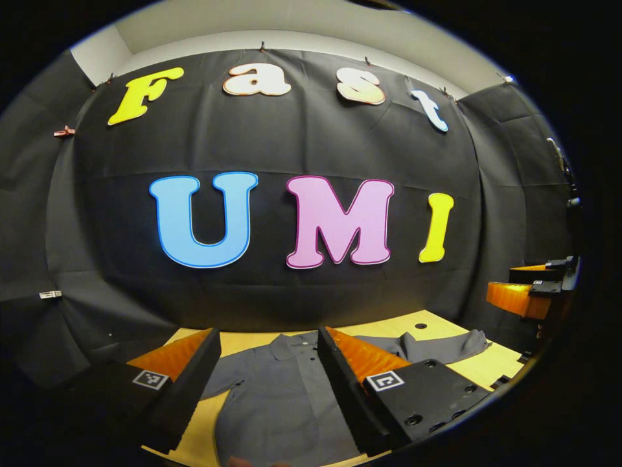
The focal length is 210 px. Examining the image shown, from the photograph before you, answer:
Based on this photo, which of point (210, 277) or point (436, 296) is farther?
point (436, 296)

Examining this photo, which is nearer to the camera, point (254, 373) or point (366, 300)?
point (254, 373)

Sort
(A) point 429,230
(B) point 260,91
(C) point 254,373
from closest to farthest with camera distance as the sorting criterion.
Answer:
(C) point 254,373
(B) point 260,91
(A) point 429,230

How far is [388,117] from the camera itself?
647 millimetres

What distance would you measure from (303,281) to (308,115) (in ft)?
2.068

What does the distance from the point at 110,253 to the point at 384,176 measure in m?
1.005

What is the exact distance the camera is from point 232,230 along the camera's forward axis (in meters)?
0.574

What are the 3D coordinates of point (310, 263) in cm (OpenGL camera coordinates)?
(-0.1, -10.5, -64.9)

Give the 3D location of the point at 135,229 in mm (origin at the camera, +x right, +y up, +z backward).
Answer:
(-551, 20, -483)

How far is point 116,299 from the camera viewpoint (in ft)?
1.513

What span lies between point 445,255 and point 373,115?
0.685m

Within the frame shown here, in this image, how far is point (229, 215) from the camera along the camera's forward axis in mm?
564

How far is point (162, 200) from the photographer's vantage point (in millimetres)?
497

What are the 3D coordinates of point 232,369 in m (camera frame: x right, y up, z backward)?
(-0.202, -0.445, -0.442)

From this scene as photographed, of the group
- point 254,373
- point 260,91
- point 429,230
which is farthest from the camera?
point 429,230

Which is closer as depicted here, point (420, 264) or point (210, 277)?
point (210, 277)

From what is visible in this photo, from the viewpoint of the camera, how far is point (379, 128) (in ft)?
2.135

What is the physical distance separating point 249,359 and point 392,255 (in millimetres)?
626

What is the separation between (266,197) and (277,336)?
0.545m

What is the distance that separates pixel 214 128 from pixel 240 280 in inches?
22.27

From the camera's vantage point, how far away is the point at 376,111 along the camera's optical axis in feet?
2.101

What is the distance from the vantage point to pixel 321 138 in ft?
1.990

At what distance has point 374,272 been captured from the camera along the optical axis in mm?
716
